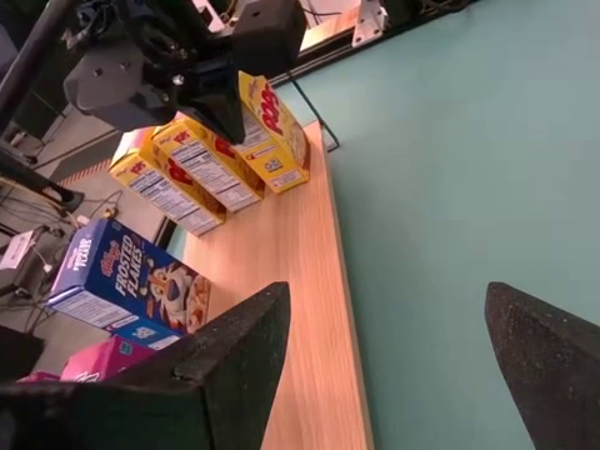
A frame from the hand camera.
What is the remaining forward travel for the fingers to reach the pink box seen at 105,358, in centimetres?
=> 9.0 cm along the approach axis.
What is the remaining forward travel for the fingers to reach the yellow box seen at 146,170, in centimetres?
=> 29.2 cm along the approach axis.
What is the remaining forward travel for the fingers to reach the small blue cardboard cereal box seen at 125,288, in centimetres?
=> 18.5 cm along the approach axis.
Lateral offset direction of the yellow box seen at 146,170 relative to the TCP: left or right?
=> Left.
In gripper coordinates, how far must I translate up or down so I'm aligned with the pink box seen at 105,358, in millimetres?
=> For the arm to point straight at the pink box seen at 105,358, its up/down shift in gripper coordinates is 90 mm down.
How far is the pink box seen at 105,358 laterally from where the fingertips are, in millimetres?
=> Should be 149 mm to the left.
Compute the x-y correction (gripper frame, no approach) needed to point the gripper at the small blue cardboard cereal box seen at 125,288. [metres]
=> Go 0.190 m to the left and 0.096 m down.
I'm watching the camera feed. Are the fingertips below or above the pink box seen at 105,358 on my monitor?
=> In the camera image, the fingertips are above the pink box seen at 105,358.
